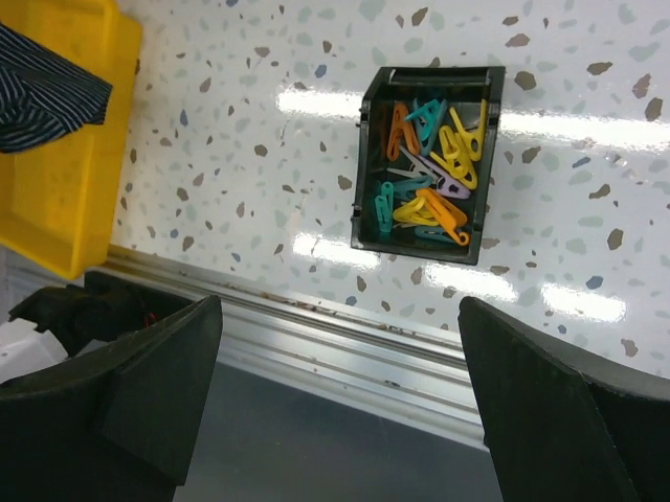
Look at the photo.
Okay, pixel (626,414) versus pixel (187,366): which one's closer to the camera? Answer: pixel (626,414)
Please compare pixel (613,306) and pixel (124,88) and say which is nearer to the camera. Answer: pixel (613,306)
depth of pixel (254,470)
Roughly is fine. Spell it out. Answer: five hundred eighty-seven millimetres
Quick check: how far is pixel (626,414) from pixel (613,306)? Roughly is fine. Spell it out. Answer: four hundred eight millimetres
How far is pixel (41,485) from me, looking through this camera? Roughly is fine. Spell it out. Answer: sixty-four millimetres
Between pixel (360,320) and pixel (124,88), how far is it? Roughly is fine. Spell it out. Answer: four hundred thirty-five millimetres
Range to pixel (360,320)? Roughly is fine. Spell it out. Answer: four hundred ninety-eight millimetres
